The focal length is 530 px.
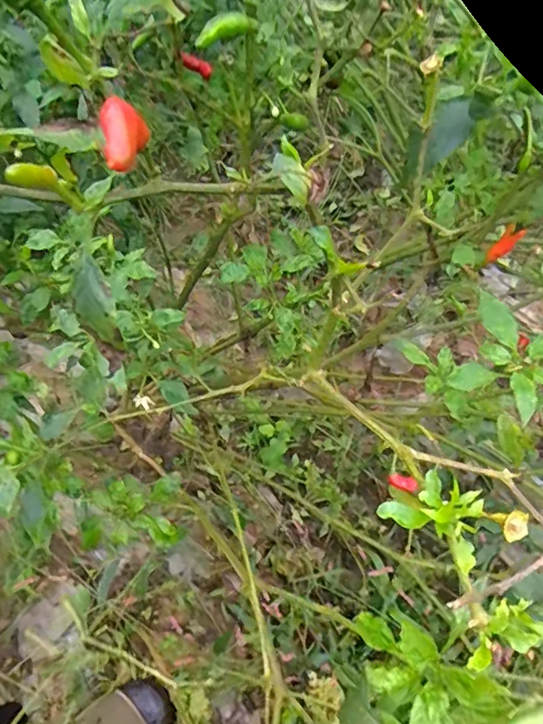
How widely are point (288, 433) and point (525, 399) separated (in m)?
0.699

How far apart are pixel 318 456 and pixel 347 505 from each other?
0.344 ft

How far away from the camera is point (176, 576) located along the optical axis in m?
0.722

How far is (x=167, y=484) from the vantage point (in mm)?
482

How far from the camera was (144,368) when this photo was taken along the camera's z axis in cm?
46.7

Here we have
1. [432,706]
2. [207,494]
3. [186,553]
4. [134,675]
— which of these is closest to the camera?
[432,706]

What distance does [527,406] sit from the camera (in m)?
0.288

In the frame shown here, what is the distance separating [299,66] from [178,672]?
2.161 ft

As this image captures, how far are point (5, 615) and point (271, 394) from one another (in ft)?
1.734

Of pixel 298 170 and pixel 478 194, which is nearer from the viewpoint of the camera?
pixel 298 170

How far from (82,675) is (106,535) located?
340 mm

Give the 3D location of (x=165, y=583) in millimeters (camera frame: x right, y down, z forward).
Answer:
(-141, 297, 710)

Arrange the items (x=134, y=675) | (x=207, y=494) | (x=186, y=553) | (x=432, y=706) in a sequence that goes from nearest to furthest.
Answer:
(x=432, y=706) < (x=134, y=675) < (x=186, y=553) < (x=207, y=494)

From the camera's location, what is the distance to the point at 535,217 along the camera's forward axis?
0.326 m

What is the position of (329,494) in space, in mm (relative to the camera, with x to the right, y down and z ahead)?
(103, 236, 943)

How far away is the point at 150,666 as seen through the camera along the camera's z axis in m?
0.679

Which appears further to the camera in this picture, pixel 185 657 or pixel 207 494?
pixel 207 494

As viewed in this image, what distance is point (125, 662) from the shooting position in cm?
68.6

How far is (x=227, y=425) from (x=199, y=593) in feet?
1.059

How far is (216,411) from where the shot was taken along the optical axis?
960mm

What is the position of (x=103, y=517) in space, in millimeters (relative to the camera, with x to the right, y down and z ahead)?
(-148, 137, 466)

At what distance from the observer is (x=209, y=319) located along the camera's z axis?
1.190m
